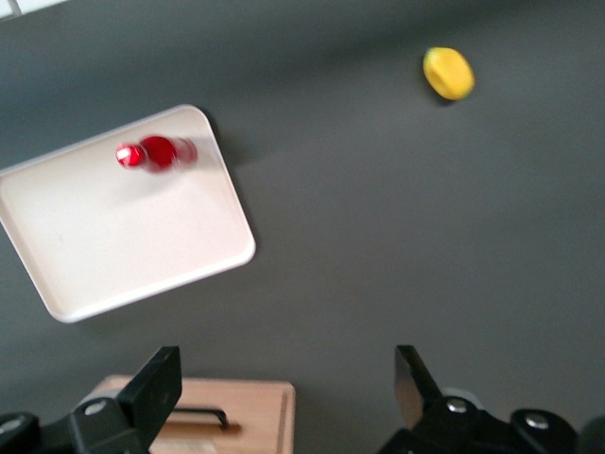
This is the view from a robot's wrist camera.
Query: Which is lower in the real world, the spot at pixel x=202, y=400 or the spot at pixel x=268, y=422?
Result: the spot at pixel x=202, y=400
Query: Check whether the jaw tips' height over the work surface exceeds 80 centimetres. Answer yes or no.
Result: no
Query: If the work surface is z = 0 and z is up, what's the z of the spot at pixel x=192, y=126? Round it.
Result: 0 centimetres
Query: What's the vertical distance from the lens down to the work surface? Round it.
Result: 59 centimetres
